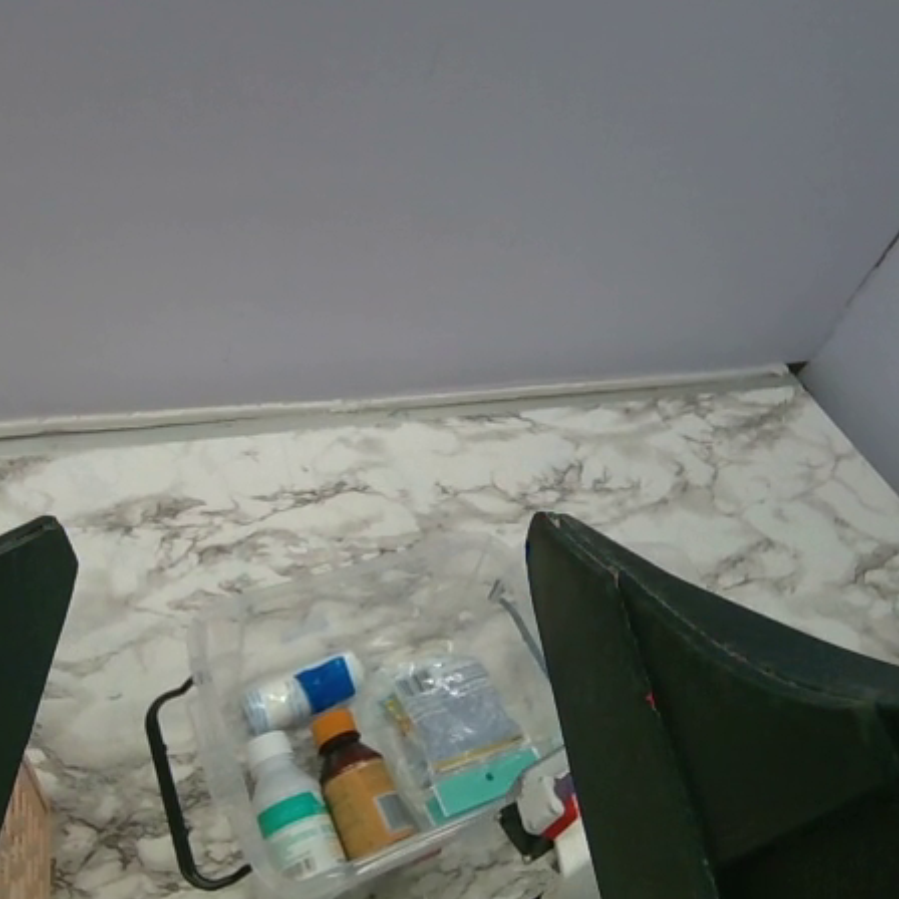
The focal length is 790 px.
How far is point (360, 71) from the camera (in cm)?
53.4
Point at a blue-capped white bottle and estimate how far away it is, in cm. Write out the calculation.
Pixel: (281, 703)
Opposite edges: (245, 717), (364, 672)
Apparent size = sqrt((364 - 245)^2 + (717 - 672)^2) = 127 px
Real size: about 8.5 cm
Depth = focal length * real size / apparent size = 790 * 8.5 / 127 = 52.9 cm
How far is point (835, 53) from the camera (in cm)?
61.2
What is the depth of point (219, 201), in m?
0.582
